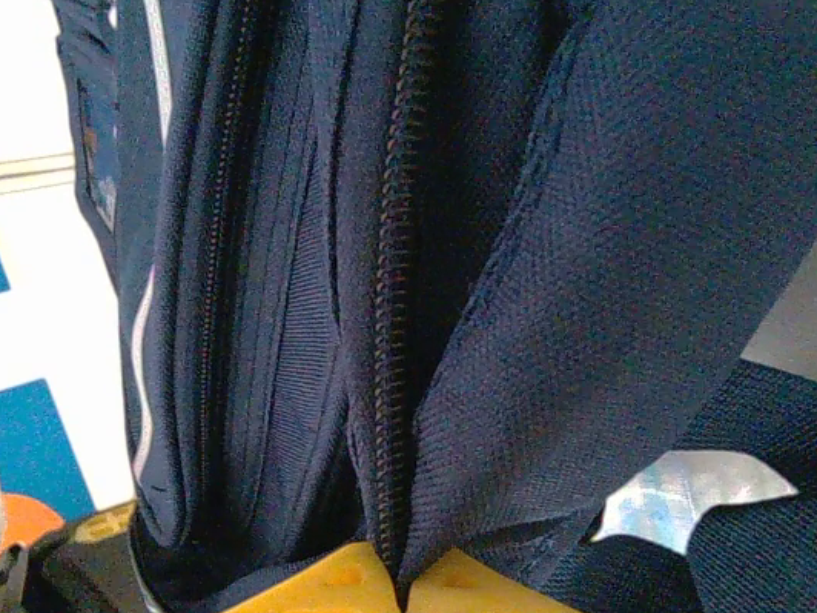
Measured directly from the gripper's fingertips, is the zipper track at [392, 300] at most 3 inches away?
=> yes
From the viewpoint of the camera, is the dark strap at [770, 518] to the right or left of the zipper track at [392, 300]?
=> right
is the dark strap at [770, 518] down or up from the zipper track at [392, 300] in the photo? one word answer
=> down
